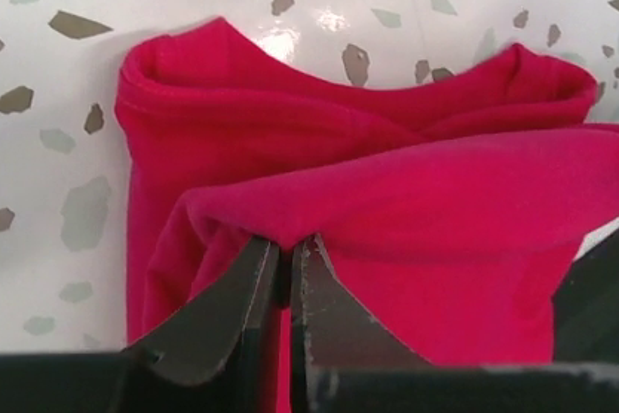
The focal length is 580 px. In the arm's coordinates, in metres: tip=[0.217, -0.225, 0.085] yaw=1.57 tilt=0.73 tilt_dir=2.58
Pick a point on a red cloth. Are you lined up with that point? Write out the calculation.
Red cloth: at (453, 195)
Going straight down, the gripper lands at: (209, 167)
Offset right in the picture ≈ 0.059 m
Offset up in the picture ≈ 0.001 m
Picture right, in the arm's axes = (cos(yaw), sin(yaw)) = (cos(1.57), sin(1.57)) = (0.001, 1.000)
Picture up, in the arm's axes = (-sin(yaw), cos(yaw)) = (-1.000, 0.001)
Move = offset right × picture right + offset up × picture up = 0.059 × (0.001, 1.000) + 0.001 × (-1.000, 0.001) = (-0.001, 0.059) m
Goal = tip + move = (0.217, -0.225) + (-0.001, 0.059) = (0.216, -0.166) m
Length of the move = √((-0.001)² + 0.059²) = 0.059 m
Lined up (within 0.02 m)? 0.059 ≥ 0.02, so no
